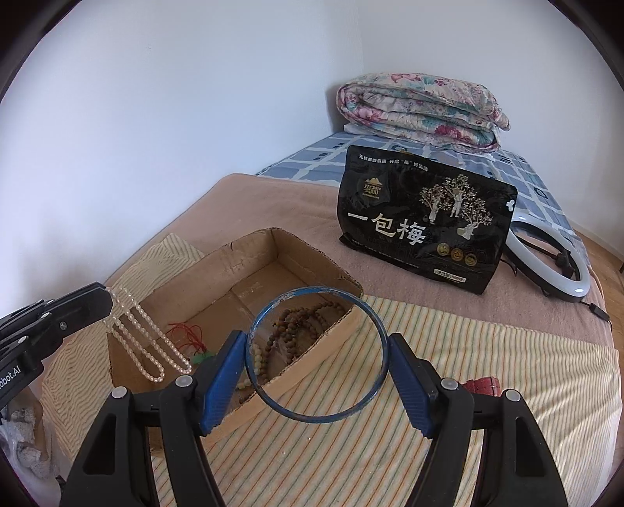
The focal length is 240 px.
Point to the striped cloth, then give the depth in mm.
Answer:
[488, 351], 211 mm

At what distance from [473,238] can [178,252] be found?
467 millimetres

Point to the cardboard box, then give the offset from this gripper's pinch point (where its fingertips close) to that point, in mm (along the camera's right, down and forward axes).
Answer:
(312,250), offset (-2, -60, 140)

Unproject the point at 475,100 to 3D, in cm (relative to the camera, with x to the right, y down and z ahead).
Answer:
(60.8, -64.2, 56.7)

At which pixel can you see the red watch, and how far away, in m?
(482,386), 0.144 m

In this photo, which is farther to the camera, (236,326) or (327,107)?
(327,107)

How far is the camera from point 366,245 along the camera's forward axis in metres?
0.344

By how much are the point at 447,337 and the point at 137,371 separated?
36.7 cm

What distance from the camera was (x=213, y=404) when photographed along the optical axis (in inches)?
2.72

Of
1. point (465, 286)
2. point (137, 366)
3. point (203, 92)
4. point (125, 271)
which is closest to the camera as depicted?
point (137, 366)

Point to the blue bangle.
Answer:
(374, 324)

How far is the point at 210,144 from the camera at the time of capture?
511 millimetres

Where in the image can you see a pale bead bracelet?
(257, 357)

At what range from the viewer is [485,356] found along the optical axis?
208 mm

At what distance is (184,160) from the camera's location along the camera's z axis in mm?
466

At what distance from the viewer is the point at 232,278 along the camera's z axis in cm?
30.9

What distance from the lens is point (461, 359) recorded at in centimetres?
21.3

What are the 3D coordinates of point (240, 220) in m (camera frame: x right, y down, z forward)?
(-0.142, -0.098, 0.447)

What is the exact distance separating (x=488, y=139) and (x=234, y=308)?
3.488ft

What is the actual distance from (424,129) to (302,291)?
0.999 meters

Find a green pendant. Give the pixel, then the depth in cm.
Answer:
(191, 335), 26.3 cm

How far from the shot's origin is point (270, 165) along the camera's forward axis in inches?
28.67

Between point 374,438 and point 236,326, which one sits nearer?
point 374,438
